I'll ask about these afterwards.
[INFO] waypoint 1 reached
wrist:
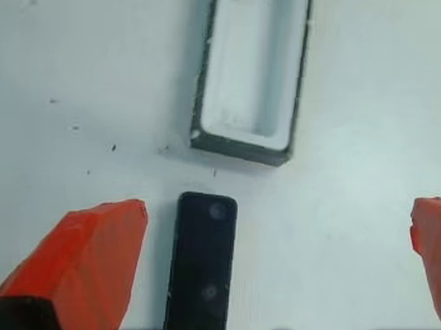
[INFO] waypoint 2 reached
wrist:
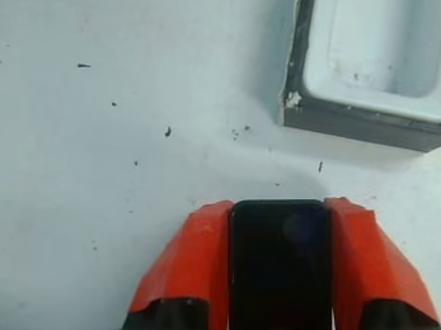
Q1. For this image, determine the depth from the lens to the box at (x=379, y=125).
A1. Around 10.0 cm

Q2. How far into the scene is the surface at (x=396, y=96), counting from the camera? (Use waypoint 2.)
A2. Around 9.7 cm

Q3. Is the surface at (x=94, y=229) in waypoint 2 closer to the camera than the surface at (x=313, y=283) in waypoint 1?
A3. Yes

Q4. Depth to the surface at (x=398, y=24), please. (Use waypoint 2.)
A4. Around 12.1 cm

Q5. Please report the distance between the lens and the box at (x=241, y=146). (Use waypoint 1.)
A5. Around 18.2 cm

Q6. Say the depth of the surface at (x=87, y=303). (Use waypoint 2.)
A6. Around 11.2 cm

